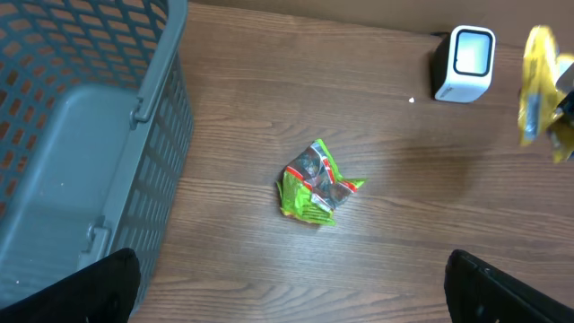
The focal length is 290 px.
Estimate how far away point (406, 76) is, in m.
0.609
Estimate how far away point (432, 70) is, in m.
0.609
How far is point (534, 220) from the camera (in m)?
0.544
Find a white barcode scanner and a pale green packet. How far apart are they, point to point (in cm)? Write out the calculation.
White barcode scanner: at (463, 58), depth ≈ 54.5 cm
Pale green packet: at (316, 188), depth ≈ 48.4 cm
Offset in the image plane ≈ 37.1 cm
Depth offset = 54.5 − 48.4 = 6.1 cm
Distance = √(offset in the image plane² + depth offset²) = √(37.1² + 6.1²) = 37.6 cm
